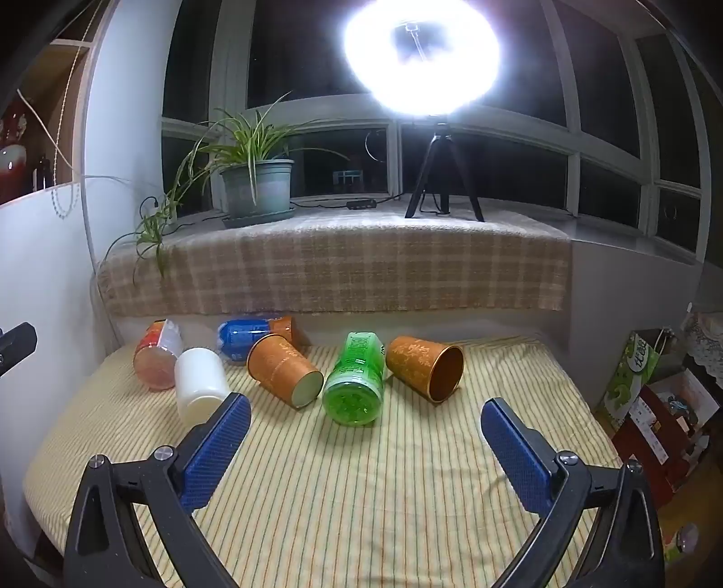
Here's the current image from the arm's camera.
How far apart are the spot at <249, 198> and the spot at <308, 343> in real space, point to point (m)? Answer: 0.279 meters
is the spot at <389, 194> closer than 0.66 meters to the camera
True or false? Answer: False
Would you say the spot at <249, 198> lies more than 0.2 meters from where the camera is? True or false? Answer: True
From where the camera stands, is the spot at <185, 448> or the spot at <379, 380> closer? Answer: The spot at <185, 448>
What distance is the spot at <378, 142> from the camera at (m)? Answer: 0.980 meters
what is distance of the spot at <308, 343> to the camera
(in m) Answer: 0.449 meters
